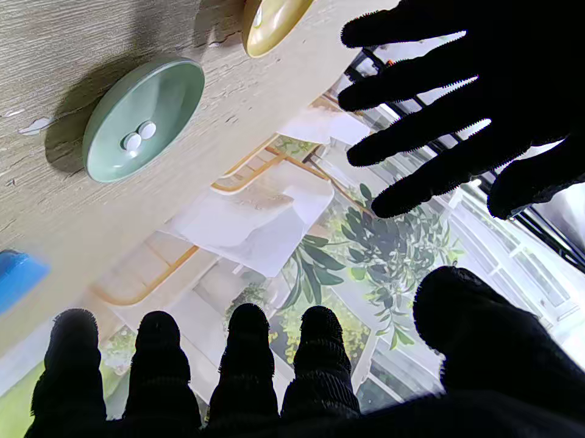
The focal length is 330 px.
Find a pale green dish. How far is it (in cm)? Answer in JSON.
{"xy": [153, 95], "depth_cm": 22.2}
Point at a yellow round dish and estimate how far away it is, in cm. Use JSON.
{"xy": [273, 28], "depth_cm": 26.6}
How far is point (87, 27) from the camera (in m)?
0.146
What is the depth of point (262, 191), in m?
0.686
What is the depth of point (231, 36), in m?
0.255
